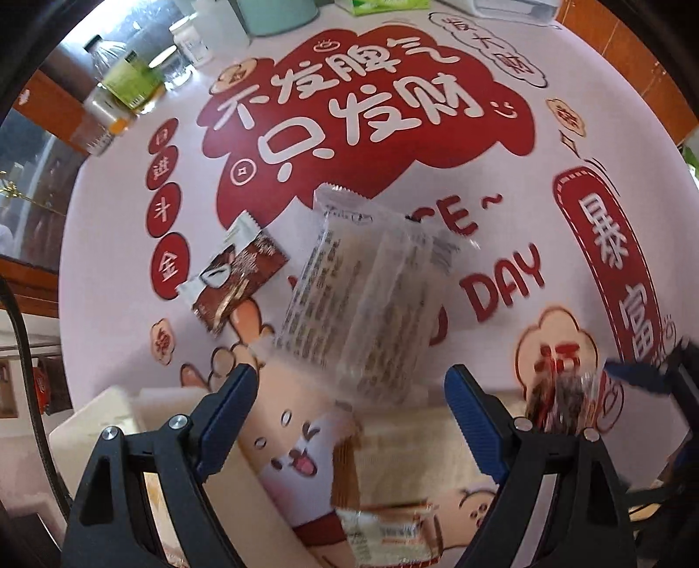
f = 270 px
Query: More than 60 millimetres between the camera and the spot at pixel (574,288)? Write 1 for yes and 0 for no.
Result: 1
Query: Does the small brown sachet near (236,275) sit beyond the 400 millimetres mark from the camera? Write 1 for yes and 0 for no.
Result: 0
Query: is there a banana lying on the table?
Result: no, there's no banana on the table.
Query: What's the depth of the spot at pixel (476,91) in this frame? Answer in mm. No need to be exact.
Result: 184 millimetres or so.
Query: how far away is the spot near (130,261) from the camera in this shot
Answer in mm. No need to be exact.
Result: 213 millimetres, roughly.
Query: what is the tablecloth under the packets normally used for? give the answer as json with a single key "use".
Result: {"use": "covering and protecting a table"}
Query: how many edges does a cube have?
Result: a cube has 12 edges.
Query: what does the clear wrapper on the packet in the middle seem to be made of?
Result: thin see-through plastic
